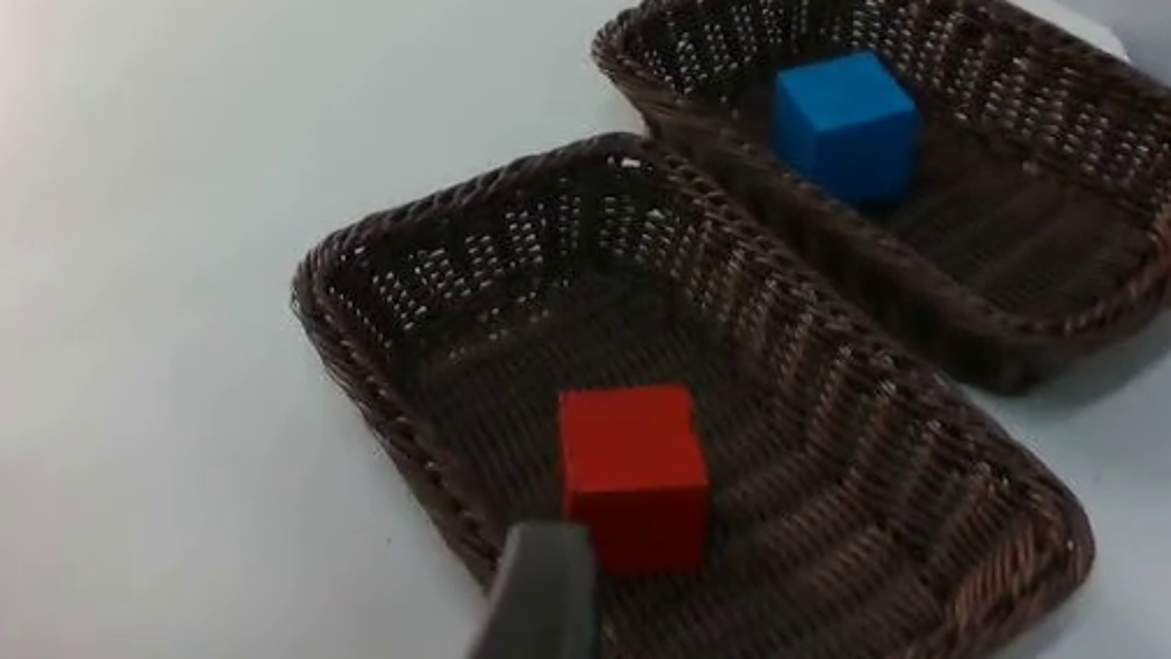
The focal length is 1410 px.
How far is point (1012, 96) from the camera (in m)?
0.712
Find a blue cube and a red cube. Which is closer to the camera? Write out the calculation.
Blue cube: at (845, 126), depth ≈ 65.0 cm
Red cube: at (636, 476), depth ≈ 50.3 cm
Comparison: 50.3 < 65.0
Closer to the camera: red cube
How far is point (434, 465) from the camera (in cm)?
51.1
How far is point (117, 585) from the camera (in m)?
0.547
